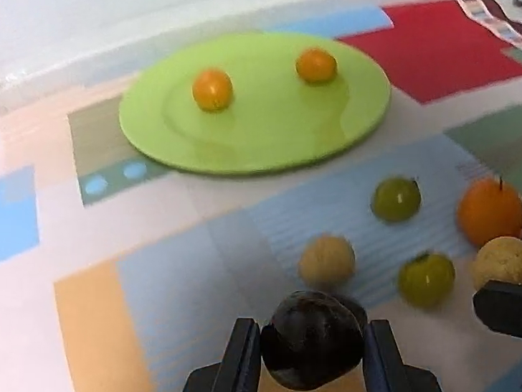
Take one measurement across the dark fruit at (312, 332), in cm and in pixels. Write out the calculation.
Actual size ≈ 2.8 cm
Endpoints: (309, 390), (315, 291)
Size in pixels = √((315 - 309)² + (390 - 291)²) = 99 px
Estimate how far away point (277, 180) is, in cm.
28.8
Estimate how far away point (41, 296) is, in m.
0.221
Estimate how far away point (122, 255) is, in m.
0.244
